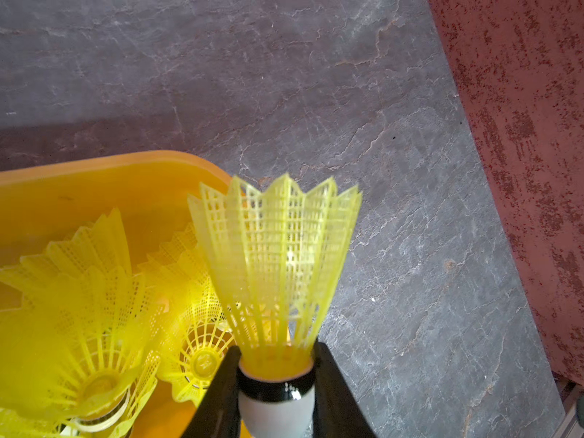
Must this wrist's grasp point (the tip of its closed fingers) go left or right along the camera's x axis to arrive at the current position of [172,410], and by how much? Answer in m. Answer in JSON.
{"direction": "left", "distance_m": 0.076}

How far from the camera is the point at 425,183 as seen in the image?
332 mm

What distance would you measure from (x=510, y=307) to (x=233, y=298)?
452mm

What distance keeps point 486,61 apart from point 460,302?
0.361 m

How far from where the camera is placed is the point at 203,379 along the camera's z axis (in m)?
0.159

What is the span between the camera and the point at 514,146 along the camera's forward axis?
41.4 cm

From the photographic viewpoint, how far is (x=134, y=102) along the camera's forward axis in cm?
19.1

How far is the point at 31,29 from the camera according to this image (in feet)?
0.549

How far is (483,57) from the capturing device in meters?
0.416

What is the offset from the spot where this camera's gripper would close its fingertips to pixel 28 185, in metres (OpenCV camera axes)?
(-0.120, -0.065, 0.014)

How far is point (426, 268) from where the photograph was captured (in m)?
0.309

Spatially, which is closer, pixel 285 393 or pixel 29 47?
pixel 285 393

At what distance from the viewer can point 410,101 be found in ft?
1.129

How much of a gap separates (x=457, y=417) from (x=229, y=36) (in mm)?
458

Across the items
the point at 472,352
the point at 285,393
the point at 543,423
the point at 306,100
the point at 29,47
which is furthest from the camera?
the point at 543,423

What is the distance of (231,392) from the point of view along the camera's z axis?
0.229 feet

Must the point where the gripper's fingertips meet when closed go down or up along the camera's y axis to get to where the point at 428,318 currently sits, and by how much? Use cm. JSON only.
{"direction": "down", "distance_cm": 5.9}

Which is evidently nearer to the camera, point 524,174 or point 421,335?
point 421,335

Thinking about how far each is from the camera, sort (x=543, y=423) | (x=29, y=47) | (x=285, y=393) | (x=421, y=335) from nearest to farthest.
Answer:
(x=285, y=393)
(x=29, y=47)
(x=421, y=335)
(x=543, y=423)

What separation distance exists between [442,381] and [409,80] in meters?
0.356

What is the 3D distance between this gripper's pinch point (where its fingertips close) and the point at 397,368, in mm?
229

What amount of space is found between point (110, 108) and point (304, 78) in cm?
19.0

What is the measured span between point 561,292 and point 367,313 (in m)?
0.374

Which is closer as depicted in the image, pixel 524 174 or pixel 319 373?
pixel 319 373

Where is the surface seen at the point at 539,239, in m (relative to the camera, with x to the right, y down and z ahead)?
(0.391, 0.030, 0.417)

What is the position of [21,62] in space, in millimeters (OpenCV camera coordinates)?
(-193, -105, 162)

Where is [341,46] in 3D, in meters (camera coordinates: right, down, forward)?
(0.058, -0.197, 0.302)
